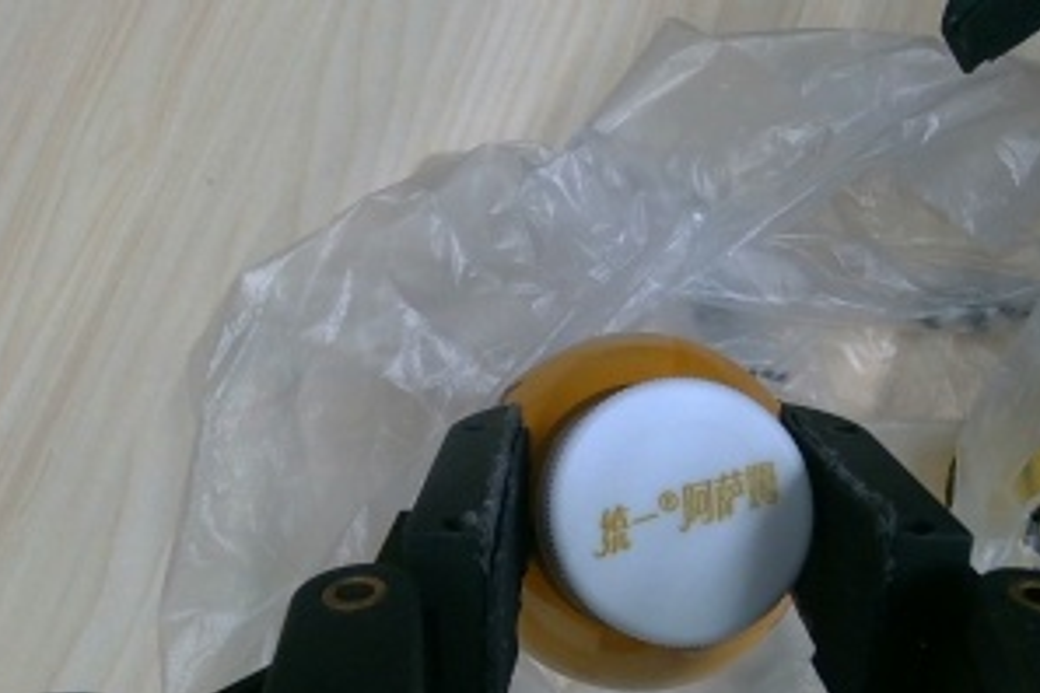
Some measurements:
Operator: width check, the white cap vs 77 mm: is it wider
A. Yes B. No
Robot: B
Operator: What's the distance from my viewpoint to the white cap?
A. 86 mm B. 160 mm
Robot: A
